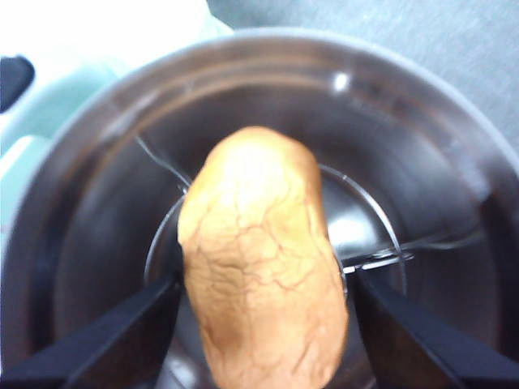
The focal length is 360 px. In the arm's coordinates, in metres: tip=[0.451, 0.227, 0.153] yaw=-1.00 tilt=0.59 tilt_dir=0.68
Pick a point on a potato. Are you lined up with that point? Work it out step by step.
Potato: pixel (264, 258)
Going straight down, the gripper lands at: (268, 281)
Error right in the picture: about 0.000 m
Error up in the picture: about 0.007 m
Picture right, in the arm's axes = (cos(yaw), sin(yaw)) = (cos(-1.00), sin(-1.00)) = (0.540, -0.841)
Picture up, in the arm's axes = (-sin(yaw), cos(yaw)) = (0.841, 0.540)
Move = error right * picture right + error up * picture up = 0.000 * (0.540, -0.841) + 0.007 * (0.841, 0.540) = (0.006, 0.004) m
Goal = tip + move = (0.451, 0.227) + (0.006, 0.004) = (0.457, 0.231) m
Distance to move = sqrt(0.006^2 + 0.004^2) = 0.007 m
Lined up (within 0.02 m)? 0.007 < 0.02, so yes
